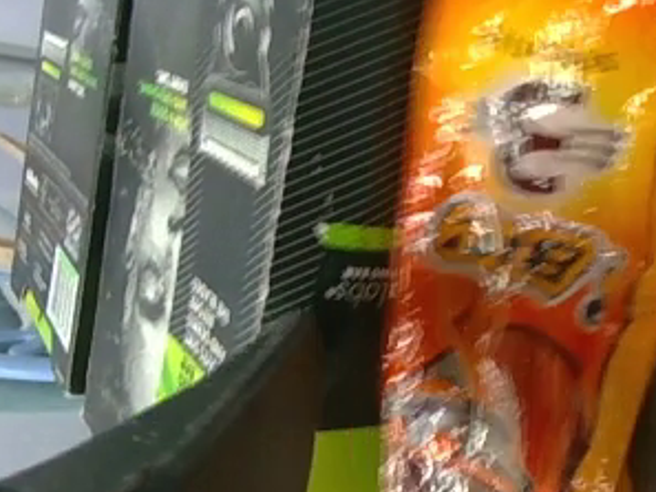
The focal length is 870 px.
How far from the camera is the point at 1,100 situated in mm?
513

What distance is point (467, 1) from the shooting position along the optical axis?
0.428ft

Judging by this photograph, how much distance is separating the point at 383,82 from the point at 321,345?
0.150 feet

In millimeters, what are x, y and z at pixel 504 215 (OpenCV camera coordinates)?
(26, -4, 124)

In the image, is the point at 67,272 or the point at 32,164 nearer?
the point at 67,272

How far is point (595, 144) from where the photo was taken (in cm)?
11.5

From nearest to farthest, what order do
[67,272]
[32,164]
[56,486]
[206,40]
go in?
[56,486] < [206,40] < [67,272] < [32,164]

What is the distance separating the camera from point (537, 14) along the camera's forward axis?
120mm

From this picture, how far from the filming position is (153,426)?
0.322 ft

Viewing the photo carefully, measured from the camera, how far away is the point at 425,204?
135 mm

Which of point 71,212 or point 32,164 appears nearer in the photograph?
point 71,212

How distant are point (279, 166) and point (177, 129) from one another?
0.052 metres

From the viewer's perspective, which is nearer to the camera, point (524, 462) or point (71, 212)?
point (524, 462)

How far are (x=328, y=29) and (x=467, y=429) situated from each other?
2.68 inches

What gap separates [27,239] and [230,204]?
0.162 meters

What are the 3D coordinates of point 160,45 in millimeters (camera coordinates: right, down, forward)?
(-37, -46, 204)

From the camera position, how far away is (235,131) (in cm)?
16.6

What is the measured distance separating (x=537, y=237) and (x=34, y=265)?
0.212 metres

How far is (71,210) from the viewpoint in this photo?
257mm

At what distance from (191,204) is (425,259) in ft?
0.216

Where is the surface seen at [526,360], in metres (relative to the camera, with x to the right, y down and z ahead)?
(0.030, 0.017, 0.127)

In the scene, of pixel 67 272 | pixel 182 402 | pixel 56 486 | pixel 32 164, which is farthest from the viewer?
pixel 32 164

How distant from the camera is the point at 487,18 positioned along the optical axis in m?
0.126
